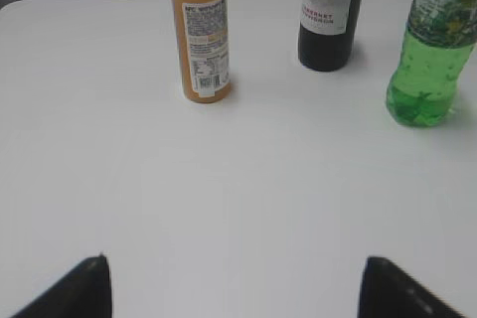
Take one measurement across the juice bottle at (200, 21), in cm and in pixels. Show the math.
Physical size ≈ 5.1 cm
Opposite edges: (175, 22), (228, 20)
Size in pixels = √((228 - 175)² + (22 - 20)²) = 53 px
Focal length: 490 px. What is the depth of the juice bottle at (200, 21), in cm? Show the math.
Depth = focal length × physical size / size in pixels = 490 × 5.1 / 53 = 47.2 cm
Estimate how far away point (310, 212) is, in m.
0.43
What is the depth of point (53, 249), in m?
0.41
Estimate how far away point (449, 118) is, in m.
0.52
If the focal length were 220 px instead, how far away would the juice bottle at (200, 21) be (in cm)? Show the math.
Depth = focal length × physical size / size in pixels = 220 × 5.1 / 53 = 21.2 cm
